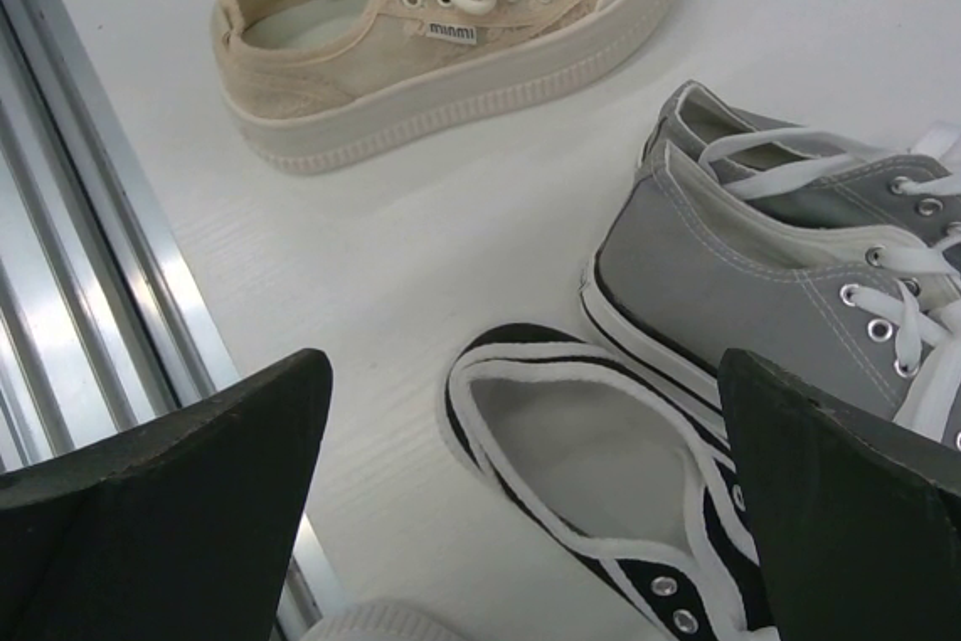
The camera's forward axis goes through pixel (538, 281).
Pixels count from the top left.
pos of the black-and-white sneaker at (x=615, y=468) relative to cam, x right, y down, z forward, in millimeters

[35, 85, 299]

